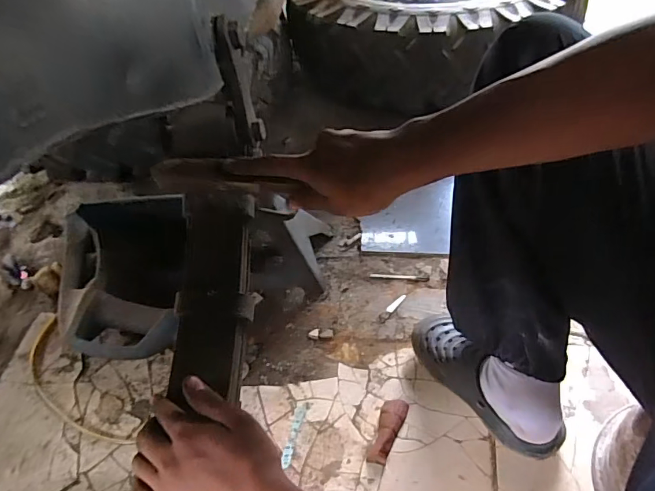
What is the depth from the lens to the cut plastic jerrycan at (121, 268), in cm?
79.5
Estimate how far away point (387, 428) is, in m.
0.67
